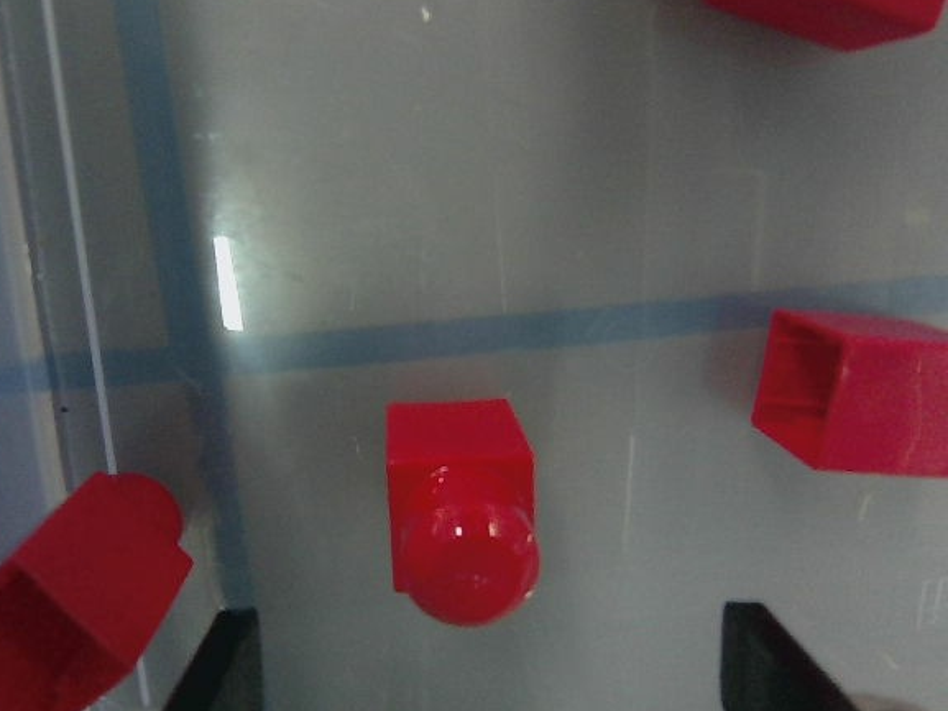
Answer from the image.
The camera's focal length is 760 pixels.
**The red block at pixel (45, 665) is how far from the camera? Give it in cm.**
Estimated at 15.2 centimetres.

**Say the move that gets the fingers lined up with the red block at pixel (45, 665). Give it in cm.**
I'd say 8.8 centimetres to the left and 0.5 centimetres down.

